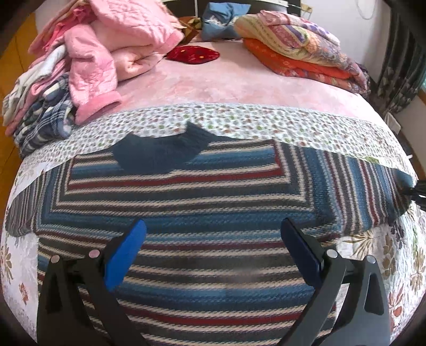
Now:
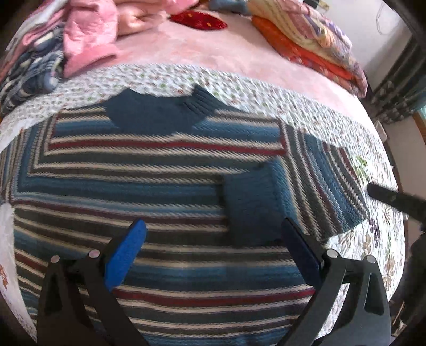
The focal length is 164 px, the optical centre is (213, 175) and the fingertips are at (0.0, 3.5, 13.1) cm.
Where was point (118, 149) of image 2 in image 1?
[126, 188]
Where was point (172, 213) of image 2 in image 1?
[172, 241]
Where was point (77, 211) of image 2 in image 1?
[92, 240]
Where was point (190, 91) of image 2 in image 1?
[185, 129]
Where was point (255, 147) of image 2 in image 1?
[250, 172]
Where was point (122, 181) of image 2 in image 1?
[131, 215]
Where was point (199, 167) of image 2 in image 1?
[196, 198]
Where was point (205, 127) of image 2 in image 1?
[200, 161]
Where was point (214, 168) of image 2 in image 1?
[211, 197]
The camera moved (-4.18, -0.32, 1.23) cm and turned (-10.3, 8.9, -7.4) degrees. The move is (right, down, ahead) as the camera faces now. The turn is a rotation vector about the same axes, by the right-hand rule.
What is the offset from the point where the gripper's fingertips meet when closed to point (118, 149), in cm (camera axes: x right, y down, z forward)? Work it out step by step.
In image 1: (126, 188)
Lens distortion: noticeable, but triangulation still works here
With the camera's turn undone = (126, 188) rotated by (10.3, -8.9, 7.4) degrees = (90, 144)
Parallax in x = 90 - 118 = -28 px
Pixels from centre = 90 - 213 = -123 px
Depth = (focal length × move right - pixels from centre × move ahead) / parallax = (164 × (-4.18) - (-123) × 1.23) / (-28) = (-685.52 - (-151.29)) / (-28) = -534.23 / (-28) = 19.1 cm
Right of the camera ≈ -12.8 cm
Down from the camera ≈ -3.4 cm
Offset = (right, down, depth) - fingertips = (-12.8, -3.4, 19.1) - (0.0, 3.5, 13.1) = (-12.8, -6.9, 6.0) cm
If I closed now, would that point be between the fingertips? no
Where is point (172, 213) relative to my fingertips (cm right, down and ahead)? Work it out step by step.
In image 1: (172, 241)
Lens distortion: too large to triangulate
Estimated depth ≈ 17.7 cm
Right of the camera ≈ -4.6 cm
Down from the camera ≈ 4.3 cm
Offset = (right, down, depth) - fingertips = (-4.6, 4.3, 17.7) - (0.0, 3.5, 13.1) = (-4.6, 0.8, 4.6) cm
If I closed now, would that point be between the fingertips? no
